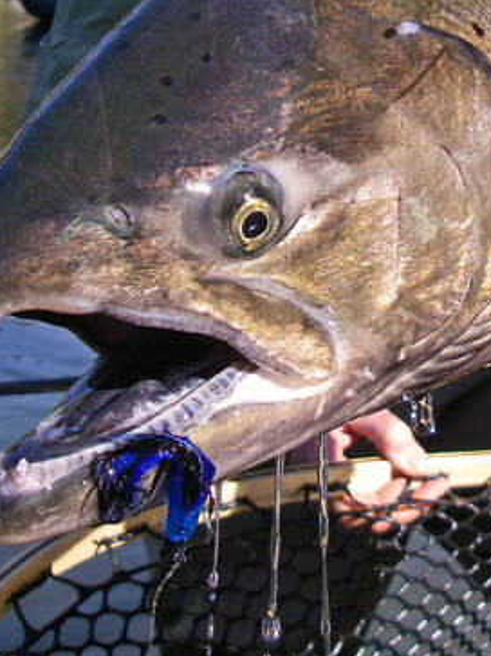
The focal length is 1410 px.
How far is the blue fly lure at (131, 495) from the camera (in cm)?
38.1
